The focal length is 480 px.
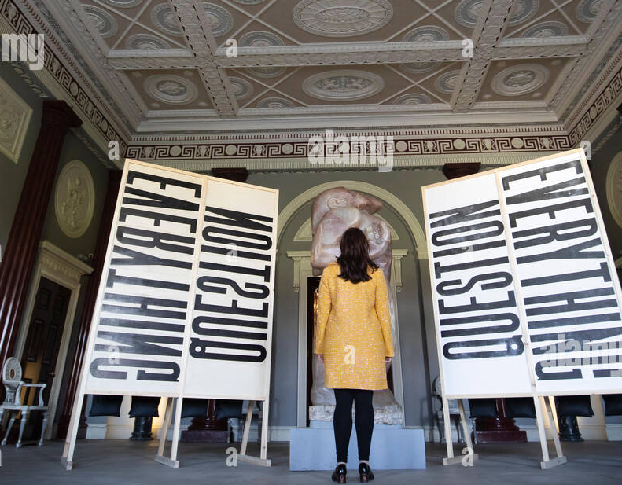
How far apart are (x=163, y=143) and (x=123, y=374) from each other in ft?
21.8

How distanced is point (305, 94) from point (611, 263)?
6386 mm

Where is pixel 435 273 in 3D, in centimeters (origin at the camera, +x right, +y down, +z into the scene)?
(98, 23, 375)

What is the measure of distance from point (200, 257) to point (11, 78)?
15.0 ft

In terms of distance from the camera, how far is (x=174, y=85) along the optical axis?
8.29 metres

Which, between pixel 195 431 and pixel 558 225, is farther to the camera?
pixel 195 431

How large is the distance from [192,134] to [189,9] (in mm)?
2988

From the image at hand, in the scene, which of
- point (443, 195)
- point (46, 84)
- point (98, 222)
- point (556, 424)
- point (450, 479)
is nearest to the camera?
point (450, 479)

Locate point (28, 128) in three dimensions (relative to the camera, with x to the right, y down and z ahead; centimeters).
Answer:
(-382, -159, 678)

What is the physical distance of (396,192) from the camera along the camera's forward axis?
8.80 m

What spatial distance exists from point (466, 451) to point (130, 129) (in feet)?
26.6

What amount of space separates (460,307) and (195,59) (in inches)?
234

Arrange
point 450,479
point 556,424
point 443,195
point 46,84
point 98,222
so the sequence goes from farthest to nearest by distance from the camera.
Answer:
point 98,222 → point 46,84 → point 443,195 → point 556,424 → point 450,479

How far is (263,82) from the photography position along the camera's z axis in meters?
8.12

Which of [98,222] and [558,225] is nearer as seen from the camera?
[558,225]

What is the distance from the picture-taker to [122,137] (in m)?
9.02

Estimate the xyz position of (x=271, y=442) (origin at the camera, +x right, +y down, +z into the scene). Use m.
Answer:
(-0.54, 2.89, 7.55)

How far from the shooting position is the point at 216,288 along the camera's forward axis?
12.4ft

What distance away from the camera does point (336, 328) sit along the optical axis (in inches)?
109

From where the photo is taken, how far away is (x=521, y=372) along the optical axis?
3.26 meters

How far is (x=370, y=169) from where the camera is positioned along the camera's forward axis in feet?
29.5

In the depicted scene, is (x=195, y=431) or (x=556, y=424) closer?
(x=556, y=424)

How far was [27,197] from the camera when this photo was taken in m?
6.59
